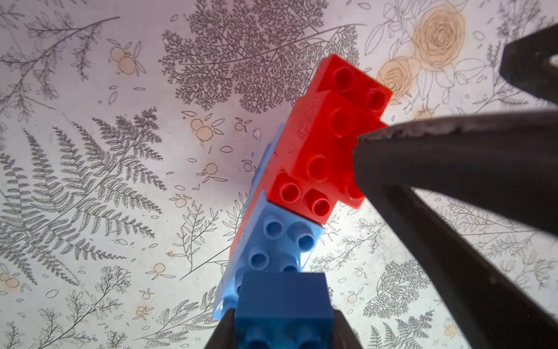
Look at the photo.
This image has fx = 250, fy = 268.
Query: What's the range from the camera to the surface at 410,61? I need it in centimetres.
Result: 16.5cm
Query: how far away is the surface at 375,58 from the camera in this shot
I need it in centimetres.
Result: 16.3cm
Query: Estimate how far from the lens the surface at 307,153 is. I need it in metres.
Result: 0.090m
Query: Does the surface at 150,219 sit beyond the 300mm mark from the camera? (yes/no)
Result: No
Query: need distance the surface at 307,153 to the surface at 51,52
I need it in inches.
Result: 6.4in
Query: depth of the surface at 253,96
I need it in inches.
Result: 6.4in
